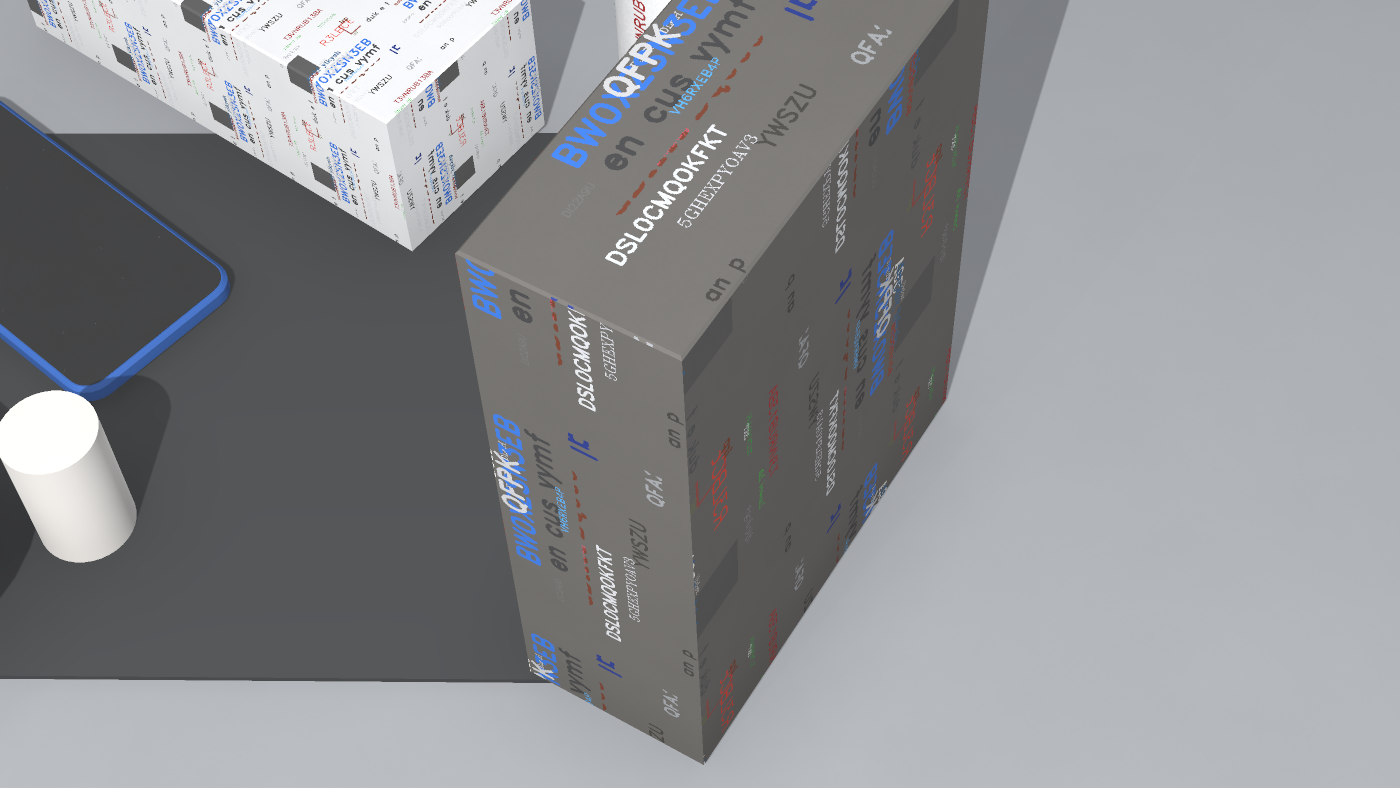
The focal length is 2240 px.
By my estimate, the cylinder at [67, 476] is 70.8 cm from the camera.
Between the spot at [373, 2] and the box at [720, 336], the one that lies farther from the camera is the spot at [373, 2].
Comparing the spot at [763, 383] with the spot at [417, 211], the object at greater depth is the spot at [417, 211].
Relative to the camera, the spot at [25, 171] sits at a depth of 83.8 cm.
